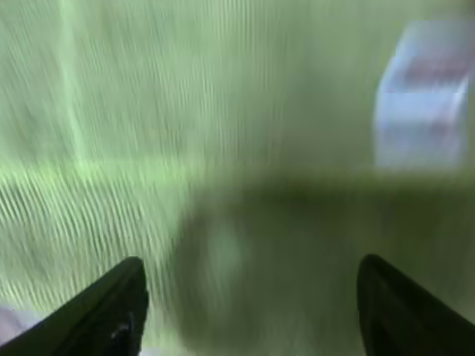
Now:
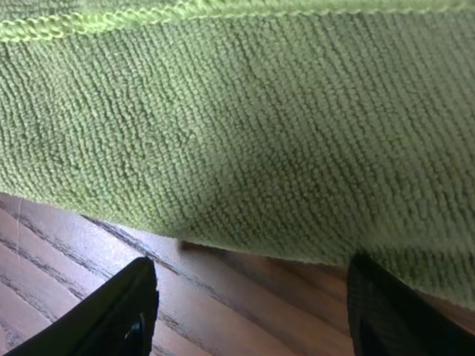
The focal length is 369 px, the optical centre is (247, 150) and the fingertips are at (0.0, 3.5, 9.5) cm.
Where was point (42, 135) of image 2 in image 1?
[38, 259]
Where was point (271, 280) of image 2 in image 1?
out of view
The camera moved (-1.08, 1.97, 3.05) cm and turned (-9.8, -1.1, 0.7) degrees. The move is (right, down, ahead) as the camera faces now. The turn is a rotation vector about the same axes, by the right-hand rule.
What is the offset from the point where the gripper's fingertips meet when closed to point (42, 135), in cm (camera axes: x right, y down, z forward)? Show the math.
In image 1: (38, 259)
Lens distortion: small
Without the rotation = (38, 259) rotated by (9.8, 1.1, -0.7) degrees = (55, 195)
Disparity in y = 195 - 135 = 60 px
Pixels from centre = 195 - 150 = 45 px
Depth = (focal length × move down - pixels from centre × move ahead) / disparity = (369 × 1.97 - 45 × 3.05) / 60 = (726.93 - 137.25) / 60 = 589.68 / 60 = 9.8 cm
Right of the camera = (x - centre x) × depth / focal length = (42 - 247) × 9.8 / 369 = -5.4 cm
Down from the camera = (y - centre y) × depth / focal length = (135 - 150) × 9.8 / 369 = -0.4 cm
Offset = (right, down, depth) - fingertips = (-5.4, -0.4, 9.8) - (0.0, 3.5, 9.5) = (-5.4, -3.9, 0.3) cm
Between the fingers? no
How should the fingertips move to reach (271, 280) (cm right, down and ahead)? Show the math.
In image 1: out of view, so can't triangulate
Estimated depth ≈ 10.8 cm
Right of the camera = (x - centre x) × depth / focal length = (271 - 247) × 10.8 / 369 = 0.7 cm
Down from the camera = (y - centre y) × depth / focal length = (280 - 150) × 10.8 / 369 = 3.8 cm
Offset = (right, down, depth) - fingertips = (0.7, 3.8, 10.8) - (0.0, 3.5, 9.5) = (0.7, 0.3, 1.3) cm
Between the fingers? maybe
